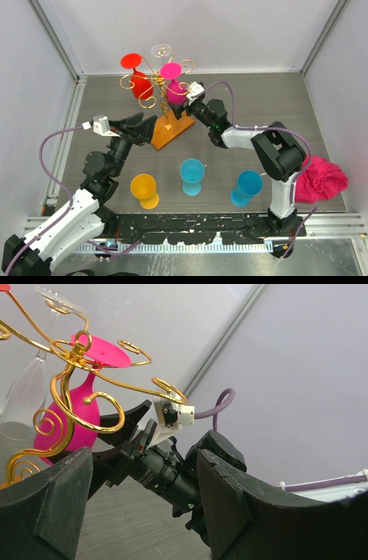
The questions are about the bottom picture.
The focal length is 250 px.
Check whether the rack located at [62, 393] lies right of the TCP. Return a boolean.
false
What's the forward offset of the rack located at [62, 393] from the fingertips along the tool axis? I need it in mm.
114 mm
